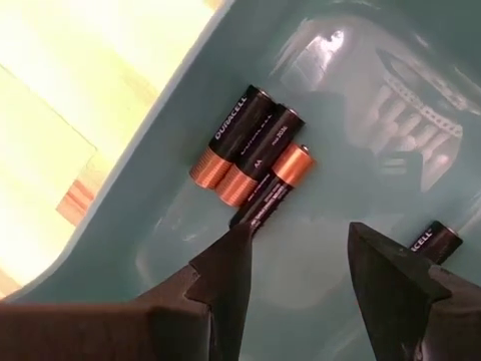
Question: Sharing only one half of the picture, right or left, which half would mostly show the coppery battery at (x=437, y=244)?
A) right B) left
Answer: A

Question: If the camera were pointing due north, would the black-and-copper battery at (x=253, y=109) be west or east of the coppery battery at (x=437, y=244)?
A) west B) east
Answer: A

